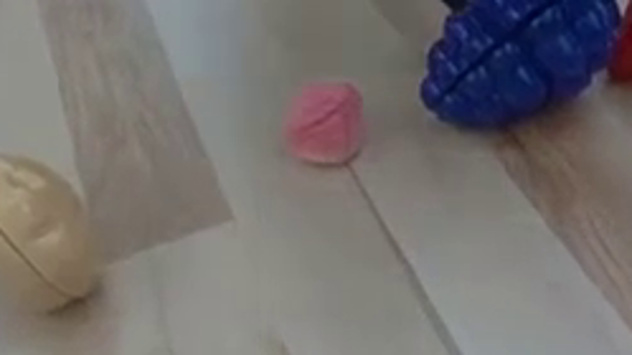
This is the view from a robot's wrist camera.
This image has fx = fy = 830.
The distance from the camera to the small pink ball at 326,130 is 0.275 m.
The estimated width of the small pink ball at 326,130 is 0.026 m.
